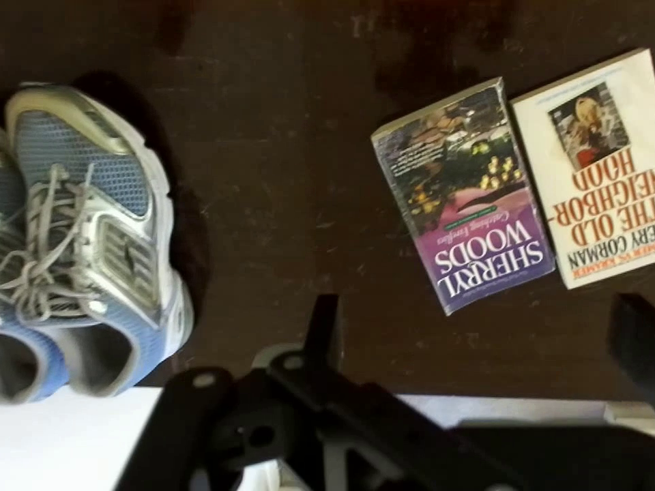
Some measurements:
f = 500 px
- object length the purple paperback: 175mm
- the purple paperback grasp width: 107mm
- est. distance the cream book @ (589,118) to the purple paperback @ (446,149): 121mm
